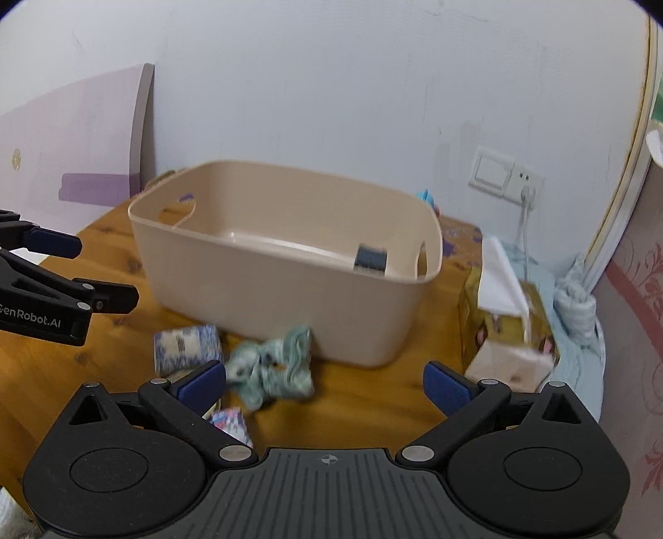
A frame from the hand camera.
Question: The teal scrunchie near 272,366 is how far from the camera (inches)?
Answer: roughly 10.2 in

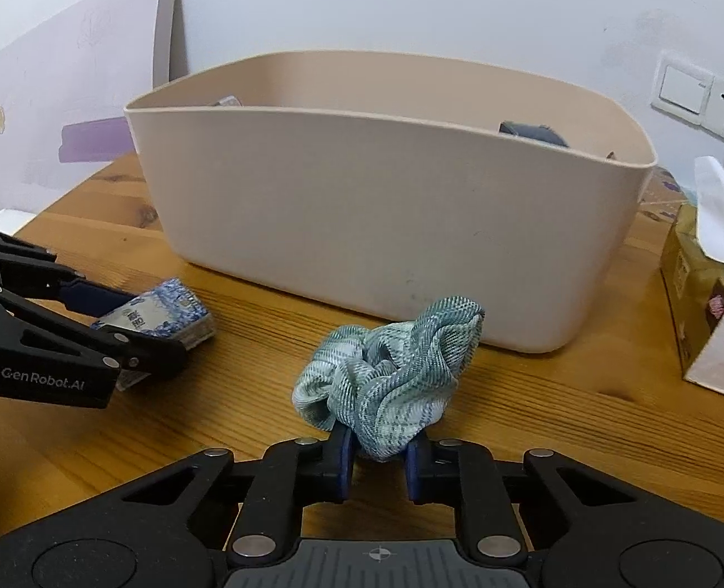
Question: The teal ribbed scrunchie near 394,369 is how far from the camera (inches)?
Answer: roughly 4.5 in

